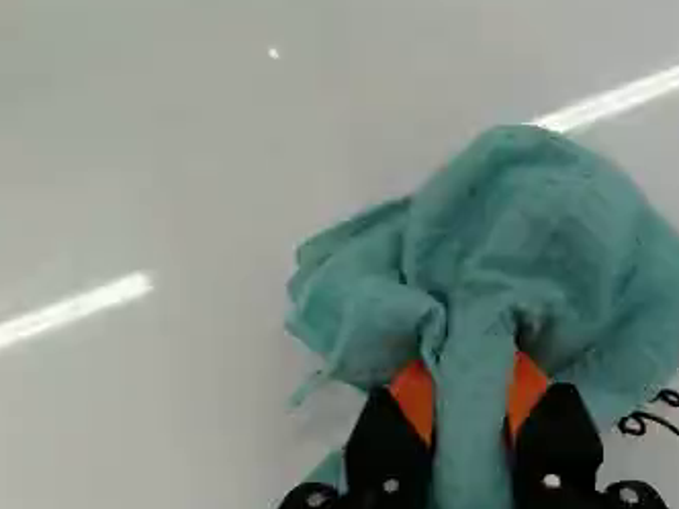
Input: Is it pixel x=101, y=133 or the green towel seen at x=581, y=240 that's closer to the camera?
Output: green towel seen at x=581, y=240
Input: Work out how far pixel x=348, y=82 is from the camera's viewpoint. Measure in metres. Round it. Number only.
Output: 0.24
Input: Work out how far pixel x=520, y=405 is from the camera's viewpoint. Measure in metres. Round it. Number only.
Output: 0.11
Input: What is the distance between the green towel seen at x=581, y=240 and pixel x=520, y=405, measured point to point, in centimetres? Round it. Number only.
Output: 5
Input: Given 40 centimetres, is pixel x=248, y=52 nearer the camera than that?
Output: yes
